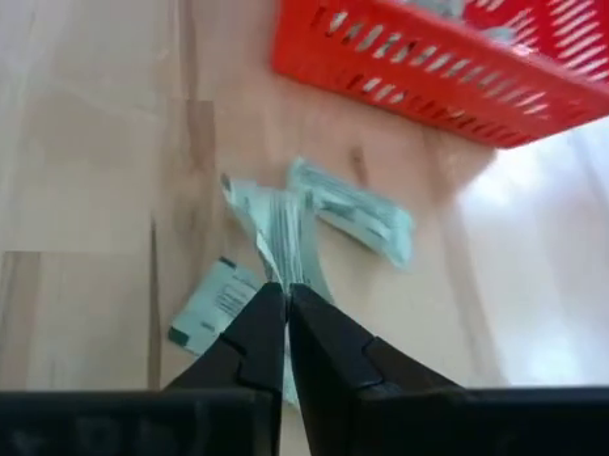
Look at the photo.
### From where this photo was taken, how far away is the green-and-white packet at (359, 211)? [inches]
Its depth is about 6.2 in.

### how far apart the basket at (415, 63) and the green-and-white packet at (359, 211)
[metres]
Just about 0.059 m.

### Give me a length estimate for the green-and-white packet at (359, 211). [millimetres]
55 mm.

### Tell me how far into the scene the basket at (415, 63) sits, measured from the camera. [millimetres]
Roughly 157 mm from the viewpoint.

